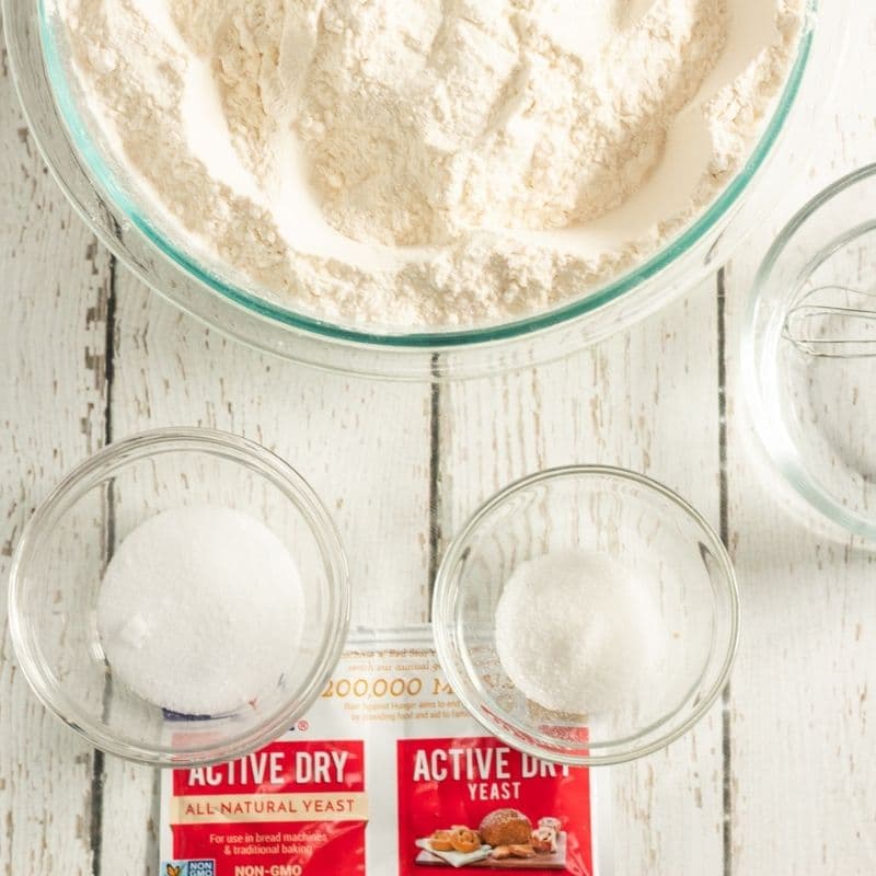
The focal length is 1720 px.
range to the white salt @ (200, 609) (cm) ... 45.5
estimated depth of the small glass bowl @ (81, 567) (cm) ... 46.8
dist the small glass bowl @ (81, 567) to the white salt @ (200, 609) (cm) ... 3.8
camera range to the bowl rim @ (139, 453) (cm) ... 46.3
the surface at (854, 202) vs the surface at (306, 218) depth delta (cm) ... 6.3
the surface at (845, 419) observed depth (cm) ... 47.8
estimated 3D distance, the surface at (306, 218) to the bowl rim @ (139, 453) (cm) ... 9.3
